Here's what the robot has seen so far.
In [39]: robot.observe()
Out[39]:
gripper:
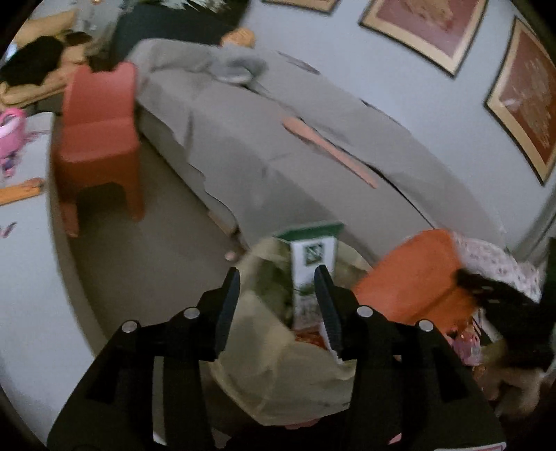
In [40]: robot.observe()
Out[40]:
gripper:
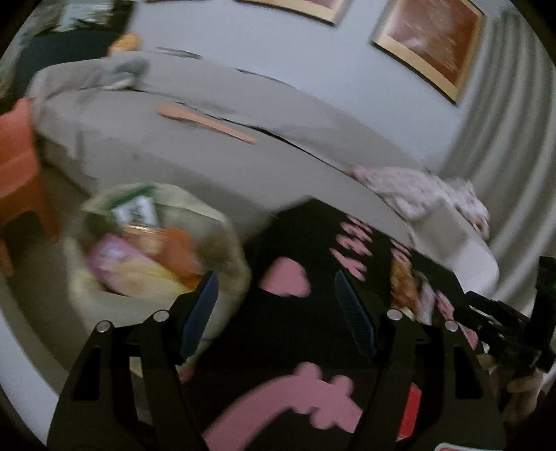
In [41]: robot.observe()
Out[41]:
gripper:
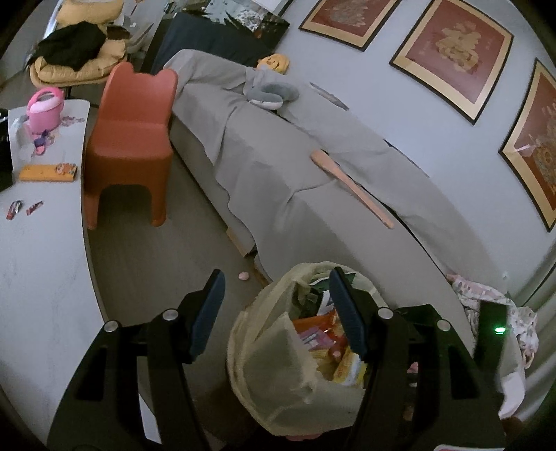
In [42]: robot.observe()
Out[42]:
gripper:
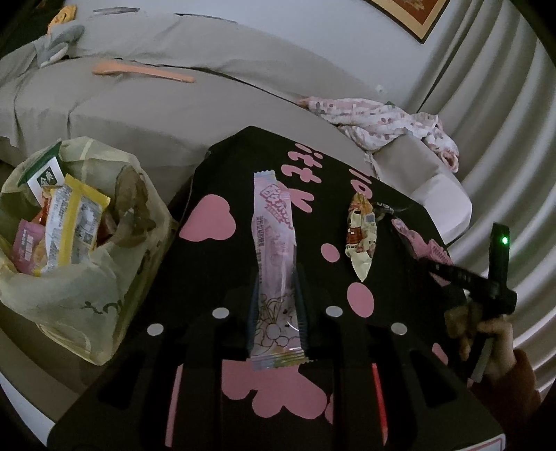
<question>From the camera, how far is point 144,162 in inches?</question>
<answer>17.1 inches</answer>
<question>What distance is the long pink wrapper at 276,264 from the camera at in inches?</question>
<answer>4.7 inches</answer>
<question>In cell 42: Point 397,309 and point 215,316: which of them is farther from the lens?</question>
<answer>point 397,309</answer>
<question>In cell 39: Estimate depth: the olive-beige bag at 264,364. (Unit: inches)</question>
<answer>5.7 inches</answer>
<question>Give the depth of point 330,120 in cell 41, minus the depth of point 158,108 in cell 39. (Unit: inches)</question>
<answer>13.1 inches</answer>
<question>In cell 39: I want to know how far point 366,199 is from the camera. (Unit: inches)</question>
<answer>25.5 inches</answer>
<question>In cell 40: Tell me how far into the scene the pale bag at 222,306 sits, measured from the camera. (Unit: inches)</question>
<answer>8.7 inches</answer>
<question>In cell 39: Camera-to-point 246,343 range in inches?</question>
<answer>6.3 inches</answer>
